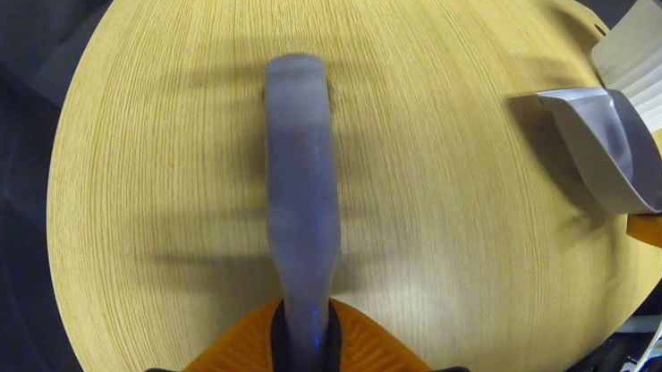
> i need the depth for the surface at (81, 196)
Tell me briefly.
About 155 millimeters.
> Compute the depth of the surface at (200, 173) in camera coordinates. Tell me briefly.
Somewhere near 164 millimeters.
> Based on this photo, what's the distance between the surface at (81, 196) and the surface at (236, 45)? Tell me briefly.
~179 millimeters
